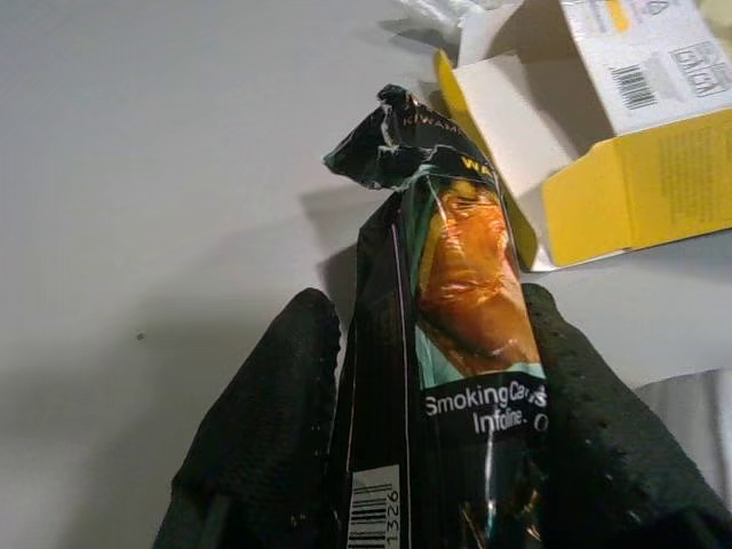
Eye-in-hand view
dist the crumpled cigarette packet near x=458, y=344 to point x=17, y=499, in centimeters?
9.2 cm
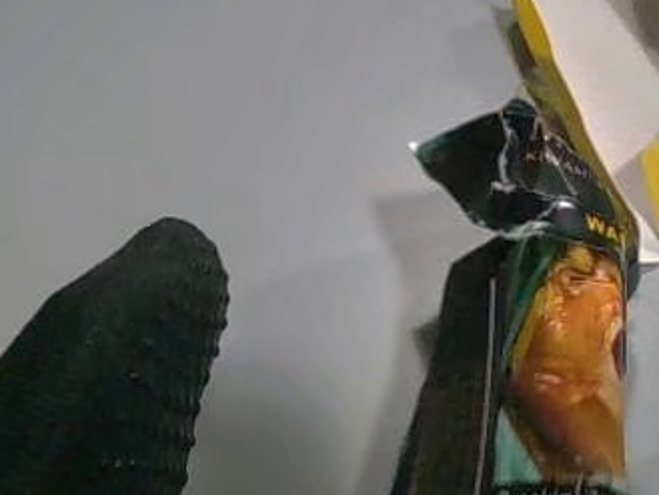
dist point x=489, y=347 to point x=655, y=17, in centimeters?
12.1 cm
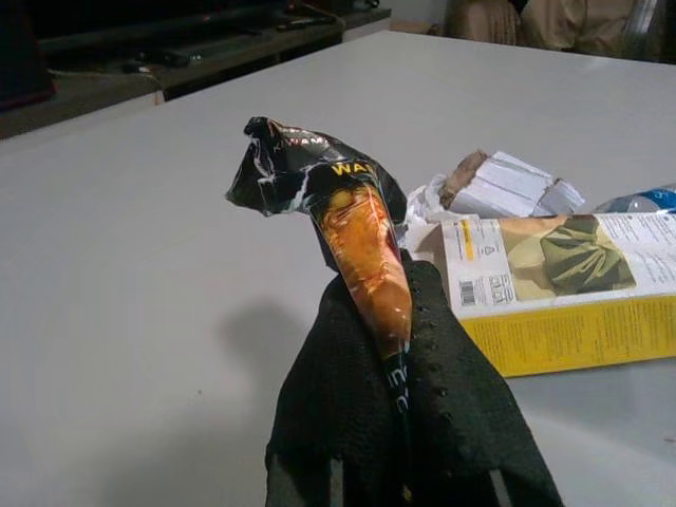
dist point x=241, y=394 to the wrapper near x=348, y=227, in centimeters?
16.2 cm
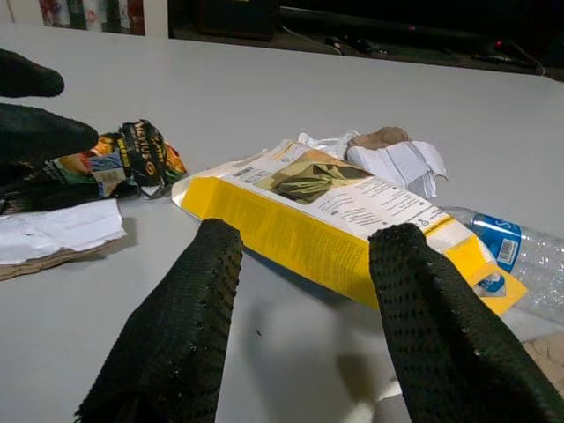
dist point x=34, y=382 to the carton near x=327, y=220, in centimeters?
14.6 cm
